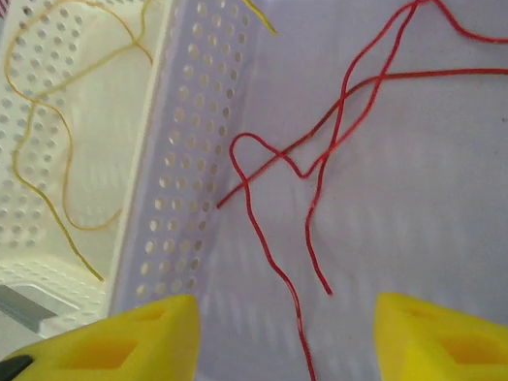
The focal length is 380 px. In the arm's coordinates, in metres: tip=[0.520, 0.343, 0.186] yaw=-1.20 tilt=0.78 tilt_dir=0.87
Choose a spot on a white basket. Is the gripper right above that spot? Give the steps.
White basket: at (21, 250)
Going straight down, the gripper lands at: (396, 273)
Offset right in the picture: about -0.360 m
Offset up in the picture: about 0.018 m
Picture right, in the arm's axes = (cos(yaw), sin(yaw)) = (cos(-1.20), sin(-1.20)) = (0.362, -0.932)
Picture up, in the arm's axes = (-sin(yaw), cos(yaw)) = (0.932, 0.362)
Move = offset right * picture right + offset up * picture up = -0.360 * (0.362, -0.932) + 0.018 * (0.932, 0.362) = (-0.114, 0.342) m
New position = tip + move = (0.520, 0.343) + (-0.114, 0.342) = (0.406, 0.685) m
Distance to move = sqrt((-0.114)^2 + 0.342^2) = 0.360 m
Lined up (within 0.02 m)? 0.360 >= 0.02, so no
